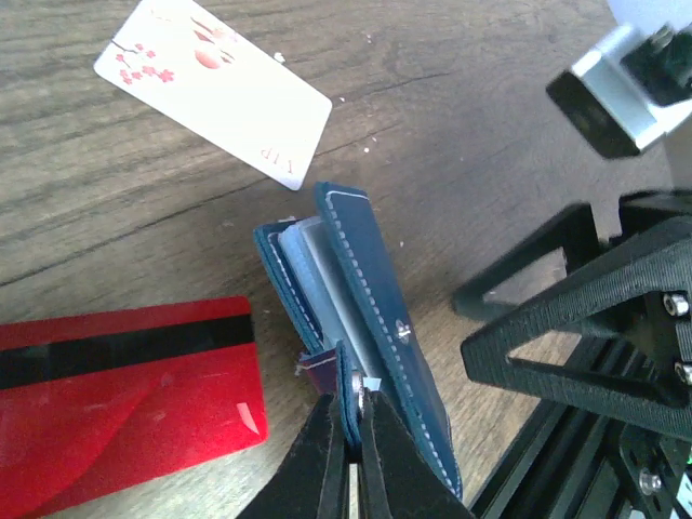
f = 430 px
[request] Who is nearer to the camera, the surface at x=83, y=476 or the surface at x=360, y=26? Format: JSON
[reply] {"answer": "surface at x=83, y=476"}
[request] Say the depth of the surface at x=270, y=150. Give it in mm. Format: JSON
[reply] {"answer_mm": 179}
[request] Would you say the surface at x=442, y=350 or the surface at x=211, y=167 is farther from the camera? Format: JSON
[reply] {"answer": "surface at x=442, y=350"}
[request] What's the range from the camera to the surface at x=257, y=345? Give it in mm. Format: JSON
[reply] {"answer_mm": 159}
